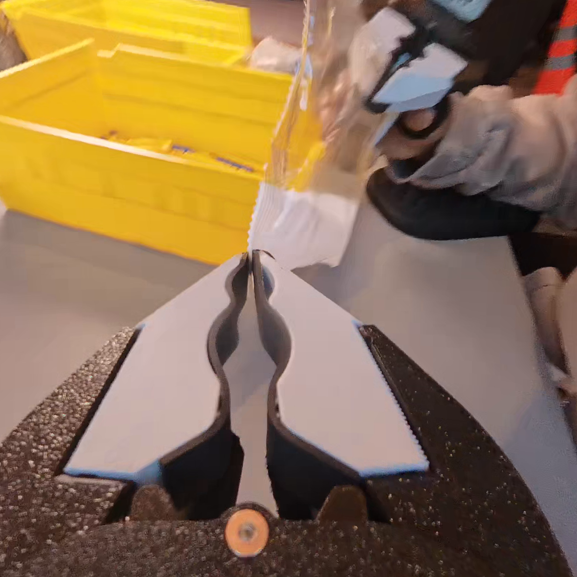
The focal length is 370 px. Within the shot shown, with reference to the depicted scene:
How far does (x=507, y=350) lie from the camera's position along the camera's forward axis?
30.7 cm

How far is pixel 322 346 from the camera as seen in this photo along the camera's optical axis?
0.092m

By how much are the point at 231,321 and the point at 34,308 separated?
248 mm

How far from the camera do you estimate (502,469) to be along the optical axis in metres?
0.067

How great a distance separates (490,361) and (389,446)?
26.4cm

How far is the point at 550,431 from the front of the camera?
26.1cm

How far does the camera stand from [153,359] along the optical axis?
0.275ft

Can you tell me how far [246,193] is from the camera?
26.1 centimetres

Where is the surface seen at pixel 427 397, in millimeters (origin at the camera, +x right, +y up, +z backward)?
(28, -23, -80)

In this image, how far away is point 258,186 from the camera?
0.836 ft

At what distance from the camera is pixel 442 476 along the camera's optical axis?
6.5 cm

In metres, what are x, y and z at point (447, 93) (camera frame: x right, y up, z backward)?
(0.092, 0.116, -0.235)

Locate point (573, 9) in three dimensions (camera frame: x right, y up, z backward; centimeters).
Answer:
(131.3, 129.8, -190.8)

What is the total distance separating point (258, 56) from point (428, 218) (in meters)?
0.340

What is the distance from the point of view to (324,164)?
175mm
